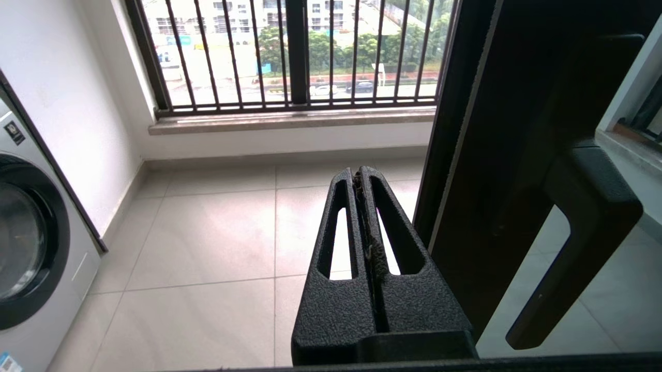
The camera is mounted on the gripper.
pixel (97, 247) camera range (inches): 56.4
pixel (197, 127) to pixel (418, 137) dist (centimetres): 128.9
